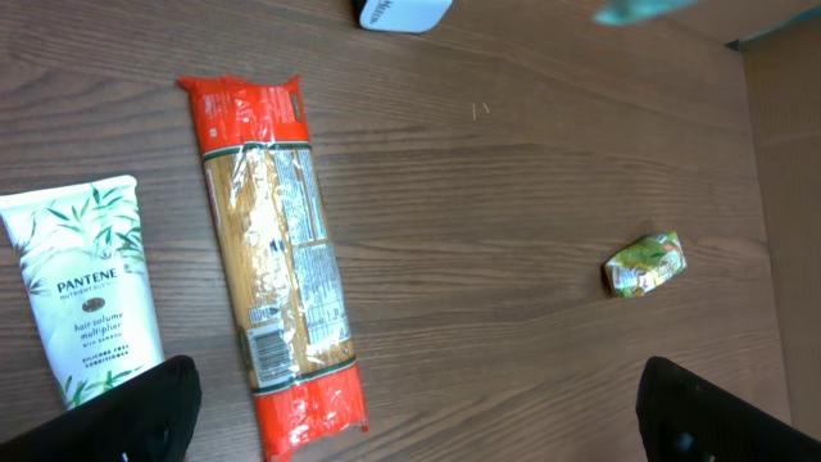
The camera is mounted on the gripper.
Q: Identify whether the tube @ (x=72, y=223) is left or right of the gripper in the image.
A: Confirmed: left.
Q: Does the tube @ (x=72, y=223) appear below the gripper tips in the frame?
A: No.
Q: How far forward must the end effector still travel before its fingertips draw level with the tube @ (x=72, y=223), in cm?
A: About 17.1 cm.
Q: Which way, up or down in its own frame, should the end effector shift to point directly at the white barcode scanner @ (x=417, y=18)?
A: Shift up.
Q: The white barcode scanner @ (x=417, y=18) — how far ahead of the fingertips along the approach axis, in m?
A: Still 0.390 m.
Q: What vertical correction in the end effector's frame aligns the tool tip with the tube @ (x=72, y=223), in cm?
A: Go 4.0 cm down.
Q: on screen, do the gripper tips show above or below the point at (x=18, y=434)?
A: In the photo, the gripper tips are above the point at (x=18, y=434).
